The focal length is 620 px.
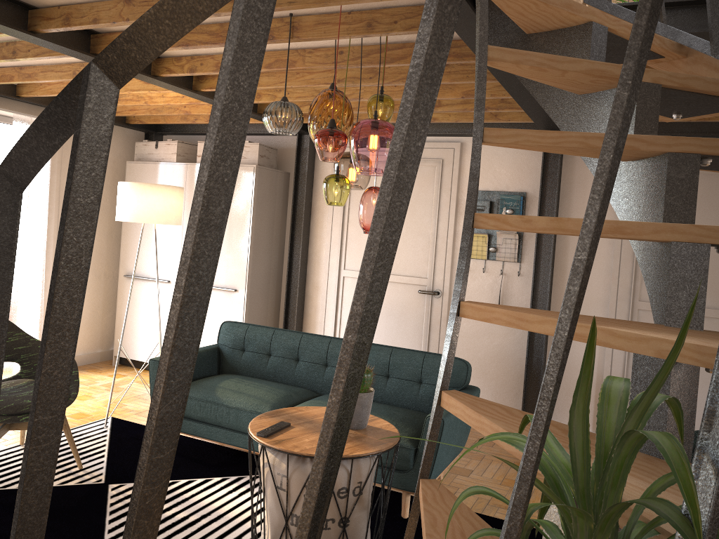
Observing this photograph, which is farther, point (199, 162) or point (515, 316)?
point (199, 162)

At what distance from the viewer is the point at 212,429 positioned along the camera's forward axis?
376cm

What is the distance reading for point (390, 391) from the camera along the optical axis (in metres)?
3.87

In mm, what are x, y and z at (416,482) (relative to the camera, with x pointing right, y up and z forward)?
(291, -1235, 3207)

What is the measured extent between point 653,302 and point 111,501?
2.87m

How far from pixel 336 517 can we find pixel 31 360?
2.38m

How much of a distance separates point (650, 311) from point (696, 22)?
268cm

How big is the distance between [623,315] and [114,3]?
12.9 feet

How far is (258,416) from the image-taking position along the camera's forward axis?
2.87 metres

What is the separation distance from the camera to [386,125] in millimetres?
2764

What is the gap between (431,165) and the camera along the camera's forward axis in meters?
5.33

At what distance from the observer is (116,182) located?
6234 mm

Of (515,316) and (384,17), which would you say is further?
(384,17)

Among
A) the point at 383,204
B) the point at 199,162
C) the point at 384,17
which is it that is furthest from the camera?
the point at 199,162

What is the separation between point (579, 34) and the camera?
1.99m

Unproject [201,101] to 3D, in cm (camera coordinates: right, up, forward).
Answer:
(-121, 108, 476)

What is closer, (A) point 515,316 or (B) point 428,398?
(A) point 515,316

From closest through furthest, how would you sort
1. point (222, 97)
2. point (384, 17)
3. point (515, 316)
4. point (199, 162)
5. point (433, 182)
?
1. point (222, 97)
2. point (515, 316)
3. point (384, 17)
4. point (433, 182)
5. point (199, 162)

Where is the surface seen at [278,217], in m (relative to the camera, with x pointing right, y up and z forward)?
(-0.76, 0.24, 5.80)

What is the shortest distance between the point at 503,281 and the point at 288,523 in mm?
3061

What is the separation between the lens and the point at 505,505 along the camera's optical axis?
11.6ft

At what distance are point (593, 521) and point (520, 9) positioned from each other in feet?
5.08

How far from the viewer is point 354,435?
8.89 ft
